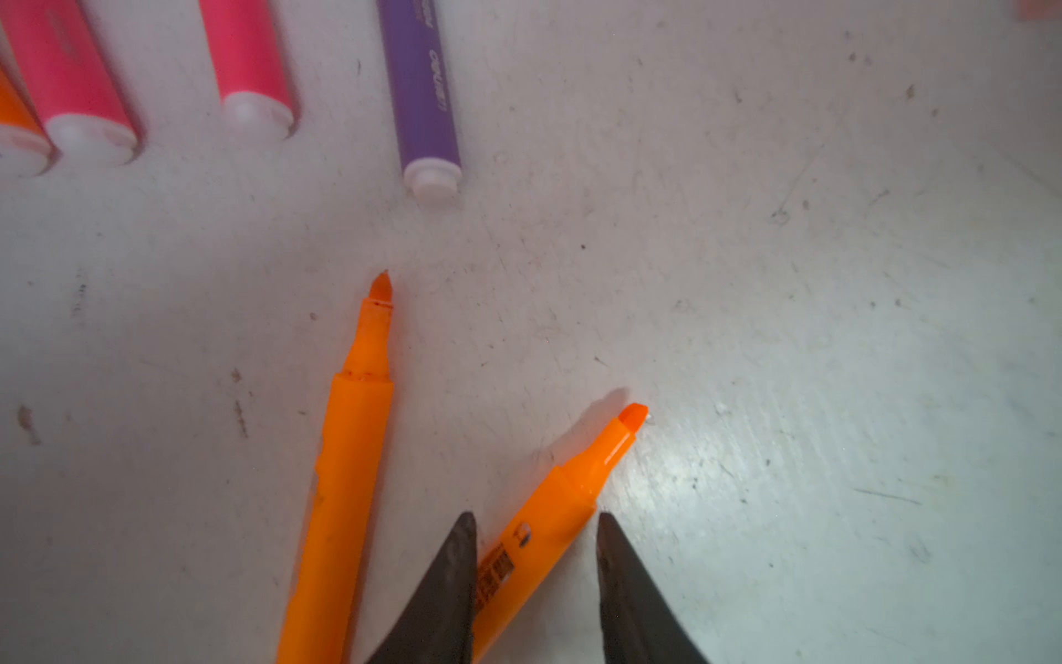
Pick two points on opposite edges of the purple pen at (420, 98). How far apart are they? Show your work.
Physical size: about 1.5 cm
Edge pixels: (392, 102), (449, 94)
Apparent size = sqrt((449 - 392)^2 + (102 - 94)^2) = 58 px
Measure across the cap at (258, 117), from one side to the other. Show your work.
Physical size: about 1.3 cm
Edge pixels: (258, 93), (258, 144)
Apparent size = 144 - 93 = 51 px
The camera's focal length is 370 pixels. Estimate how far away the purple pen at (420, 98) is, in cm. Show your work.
Distance from the camera = focal length * physical size / apparent size = 370 * 1.5 / 58 = 9.6 cm
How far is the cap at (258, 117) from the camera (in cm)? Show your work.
Distance from the camera = focal length * physical size / apparent size = 370 * 1.3 / 51 = 9.4 cm
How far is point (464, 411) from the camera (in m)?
0.10
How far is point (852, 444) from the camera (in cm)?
10.8
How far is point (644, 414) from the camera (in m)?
0.10
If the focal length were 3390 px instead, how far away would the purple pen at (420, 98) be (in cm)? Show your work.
Distance from the camera = focal length * physical size / apparent size = 3390 * 1.5 / 58 = 87.7 cm
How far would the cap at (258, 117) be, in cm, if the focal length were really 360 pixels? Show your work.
Distance from the camera = focal length * physical size / apparent size = 360 * 1.3 / 51 = 9.2 cm
